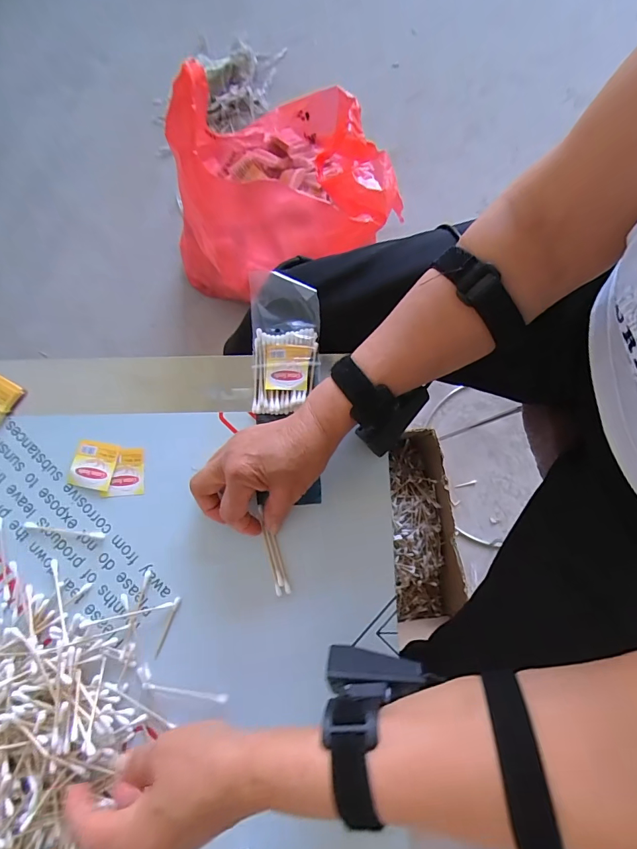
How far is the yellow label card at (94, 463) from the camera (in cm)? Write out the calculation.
Endpoints: (100, 442), (88, 490)
Real span ≈ 4.7 cm
Apparent span = sqrt((100 - 88)^2 + (490 - 442)^2) = 49 px
Focal length ≈ 400 px
Distance from the camera = focal length * real span / apparent span = 400 * 4.7 / 49 = 38.4 cm
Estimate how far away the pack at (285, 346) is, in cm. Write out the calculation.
Endpoints: (277, 271), (279, 418)
Real span ≈ 13.9 cm
Apparent span = sqrt((279 - 277)^2 + (418 - 271)^2) = 147 px
Distance from the camera = focal length * real span / apparent span = 400 * 13.9 / 147 = 37.8 cm
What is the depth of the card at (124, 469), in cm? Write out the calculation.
Endpoints: (123, 448), (123, 496)
Real span ≈ 4.5 cm
Apparent span = 496 - 448 = 48 px
Distance from the camera = focal length * real span / apparent span = 400 * 4.5 / 48 = 37.5 cm
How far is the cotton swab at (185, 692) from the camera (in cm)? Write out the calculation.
Endpoints: (143, 687), (227, 701)
Real span ≈ 7.2 cm
Apparent span = sqrt((227 - 143)^2 + (701 - 687)^2) = 85 px
Distance from the camera = focal length * real span / apparent span = 400 * 7.2 / 85 = 33.9 cm
